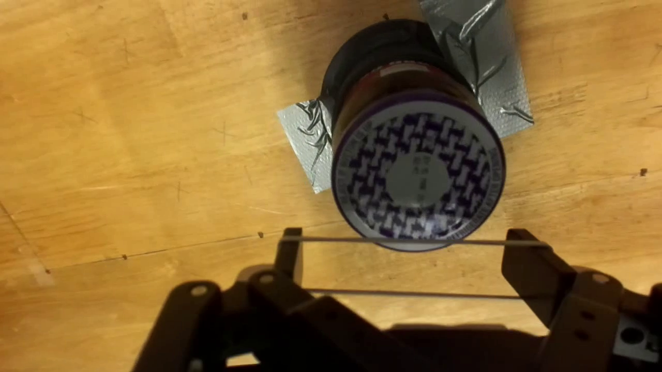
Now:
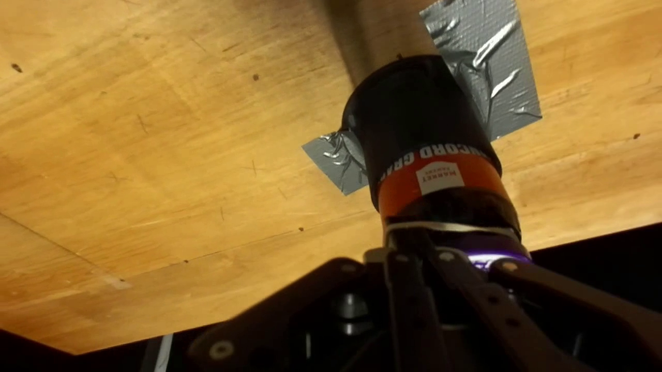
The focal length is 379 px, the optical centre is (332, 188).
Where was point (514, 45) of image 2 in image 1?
[500, 23]
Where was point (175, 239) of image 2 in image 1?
[120, 218]
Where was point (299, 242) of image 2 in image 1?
[256, 254]
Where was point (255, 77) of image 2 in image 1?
[244, 16]
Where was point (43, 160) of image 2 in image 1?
[20, 78]
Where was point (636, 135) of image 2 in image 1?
[643, 171]
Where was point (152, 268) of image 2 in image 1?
[85, 260]
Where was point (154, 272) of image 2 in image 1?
[86, 267]
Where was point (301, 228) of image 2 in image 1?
[260, 233]
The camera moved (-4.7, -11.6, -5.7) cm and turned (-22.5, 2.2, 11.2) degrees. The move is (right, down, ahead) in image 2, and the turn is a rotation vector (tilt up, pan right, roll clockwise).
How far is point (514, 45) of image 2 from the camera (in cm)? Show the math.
In image 1: (500, 23)
Lens distortion: small
Corrected for the turn = (500, 23) rotated by (22.5, -2.2, -11.2) degrees = (473, -242)
Disparity in y = -242 − 45 = -287 px
Pixels from centre = -242 − 188 = -430 px
Depth = (focal length × move down − pixels from centre × move ahead) / disparity = (379 × (-11.6) − (-430) × (-5.7)) / (-287) = (-4396.4 − 2451) / (-287) = -6847.4 / (-287) = 23.9 cm
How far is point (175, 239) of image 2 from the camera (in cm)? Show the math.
In image 1: (120, 218)
Lens distortion: small
Corrected for the turn = (120, 218) rotated by (22.5, -2.2, -11.2) degrees = (90, 111)
Disparity in y = 111 − 239 = -128 px
Pixels from centre = 111 − 188 = -77 px
Depth = (focal length × move down − pixels from centre × move ahead) / disparity = (379 × (-11.6) − (-77) × (-5.7)) / (-128) = (-4396.4 − 438.9) / (-128) = -4835.3 / (-128) = 37.8 cm
